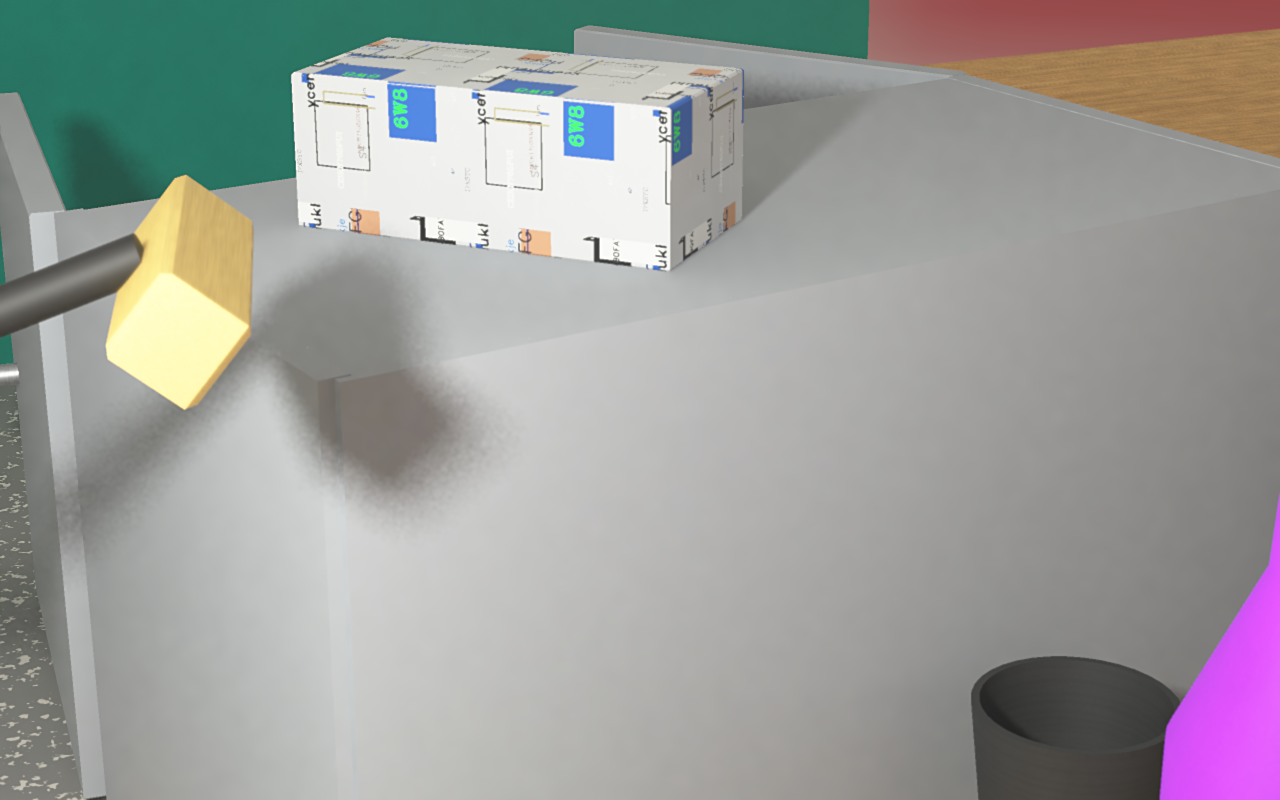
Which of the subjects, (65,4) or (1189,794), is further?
(65,4)

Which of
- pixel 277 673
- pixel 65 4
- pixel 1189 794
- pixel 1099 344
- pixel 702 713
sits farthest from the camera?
pixel 65 4

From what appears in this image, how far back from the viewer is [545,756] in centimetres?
76.4

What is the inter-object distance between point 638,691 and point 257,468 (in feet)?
0.50

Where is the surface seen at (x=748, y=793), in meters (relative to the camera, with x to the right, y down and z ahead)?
(0.039, 0.141, 0.822)

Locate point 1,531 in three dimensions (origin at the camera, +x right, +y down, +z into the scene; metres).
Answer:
(-0.336, 0.069, 1.206)

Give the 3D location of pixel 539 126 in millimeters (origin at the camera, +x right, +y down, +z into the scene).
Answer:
(-34, -93, 784)

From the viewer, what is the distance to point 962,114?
39.60 inches

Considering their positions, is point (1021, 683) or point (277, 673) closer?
point (277, 673)

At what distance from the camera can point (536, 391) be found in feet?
2.36

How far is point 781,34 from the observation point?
1.59 m

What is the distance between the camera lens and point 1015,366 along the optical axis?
0.83 metres

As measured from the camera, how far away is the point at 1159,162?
92.6cm

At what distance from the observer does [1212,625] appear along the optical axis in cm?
94.2

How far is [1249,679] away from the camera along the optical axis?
58.2cm

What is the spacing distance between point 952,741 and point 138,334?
446 millimetres

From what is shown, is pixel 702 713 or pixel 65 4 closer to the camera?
pixel 702 713

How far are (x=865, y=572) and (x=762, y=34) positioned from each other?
2.719ft

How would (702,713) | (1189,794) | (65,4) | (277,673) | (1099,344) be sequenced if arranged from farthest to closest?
(65,4) > (1099,344) > (702,713) > (277,673) > (1189,794)

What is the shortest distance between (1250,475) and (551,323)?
343 millimetres

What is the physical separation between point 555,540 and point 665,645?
6.5 centimetres

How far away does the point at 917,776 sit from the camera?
86.9 cm

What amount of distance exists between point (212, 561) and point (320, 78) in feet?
0.57
